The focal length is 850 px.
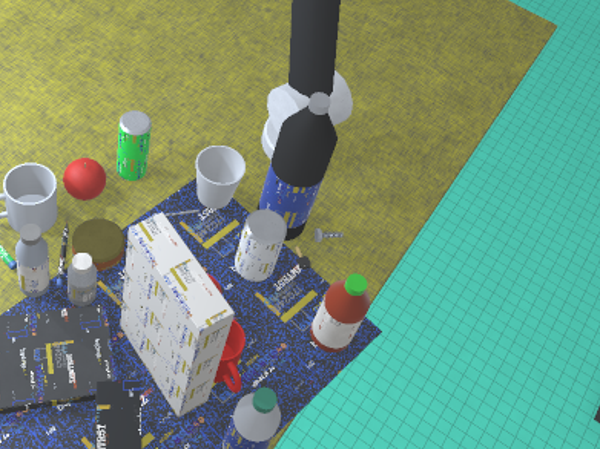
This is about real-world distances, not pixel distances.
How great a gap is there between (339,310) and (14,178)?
562mm

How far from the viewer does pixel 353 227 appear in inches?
59.58

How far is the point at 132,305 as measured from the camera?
121.1cm

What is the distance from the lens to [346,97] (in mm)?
1483

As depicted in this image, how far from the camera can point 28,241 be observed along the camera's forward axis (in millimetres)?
1191

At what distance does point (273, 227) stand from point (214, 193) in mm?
152

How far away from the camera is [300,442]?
207.1 centimetres

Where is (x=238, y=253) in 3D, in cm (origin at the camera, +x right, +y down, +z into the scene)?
(-9.9, 4.7, 137.8)

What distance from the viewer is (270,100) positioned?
149.1 cm

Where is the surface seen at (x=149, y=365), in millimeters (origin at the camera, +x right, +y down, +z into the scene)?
(-224, 210, 1263)

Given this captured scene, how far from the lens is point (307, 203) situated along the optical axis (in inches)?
54.58

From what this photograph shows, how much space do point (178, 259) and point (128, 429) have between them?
245 millimetres

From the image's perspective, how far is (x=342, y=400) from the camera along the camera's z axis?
2155 millimetres

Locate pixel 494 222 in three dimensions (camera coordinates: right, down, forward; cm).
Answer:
(56.6, -0.6, 257.8)

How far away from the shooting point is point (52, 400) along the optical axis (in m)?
1.203

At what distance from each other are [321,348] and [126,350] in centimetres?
30.6
